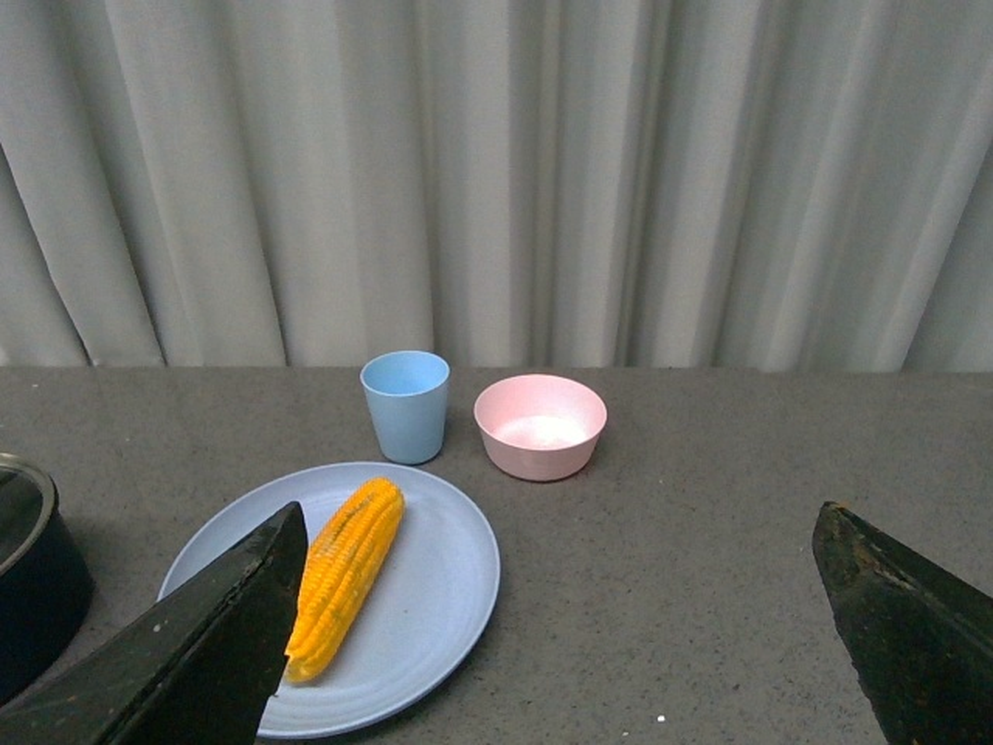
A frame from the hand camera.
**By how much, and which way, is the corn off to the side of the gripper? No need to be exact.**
Approximately 105 mm to the left.

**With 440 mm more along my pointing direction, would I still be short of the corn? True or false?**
False

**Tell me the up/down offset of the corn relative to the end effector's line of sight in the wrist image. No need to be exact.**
About 234 mm down.

